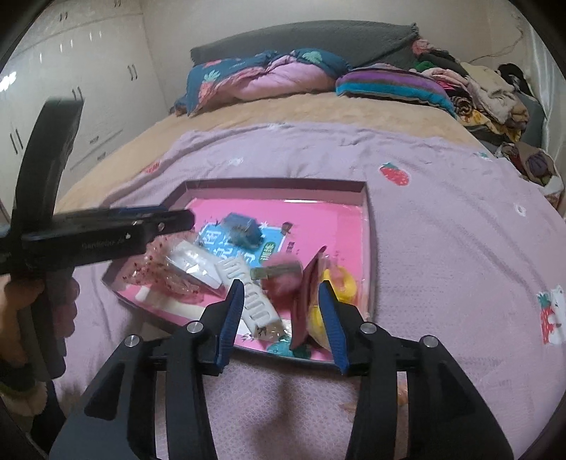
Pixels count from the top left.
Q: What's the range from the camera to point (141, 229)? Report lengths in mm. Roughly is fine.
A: 106
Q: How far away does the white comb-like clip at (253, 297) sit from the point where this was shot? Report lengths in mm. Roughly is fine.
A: 165
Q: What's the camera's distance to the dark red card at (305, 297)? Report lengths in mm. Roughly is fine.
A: 170
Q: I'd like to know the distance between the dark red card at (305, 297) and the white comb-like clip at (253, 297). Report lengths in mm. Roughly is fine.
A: 42
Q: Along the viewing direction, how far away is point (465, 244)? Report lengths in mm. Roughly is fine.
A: 198
